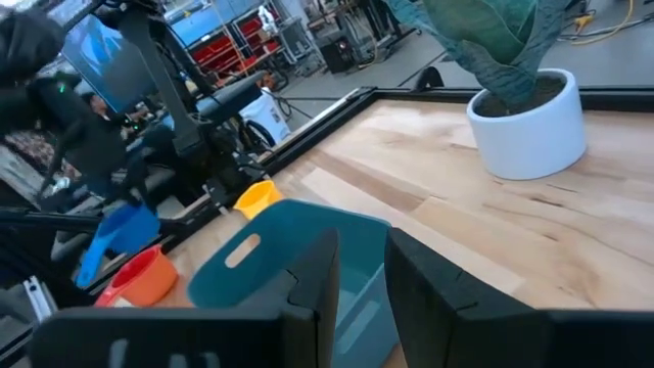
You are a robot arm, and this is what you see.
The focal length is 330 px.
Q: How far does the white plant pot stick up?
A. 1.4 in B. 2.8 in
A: B
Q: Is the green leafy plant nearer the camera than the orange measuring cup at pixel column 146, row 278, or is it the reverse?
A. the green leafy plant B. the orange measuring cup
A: A
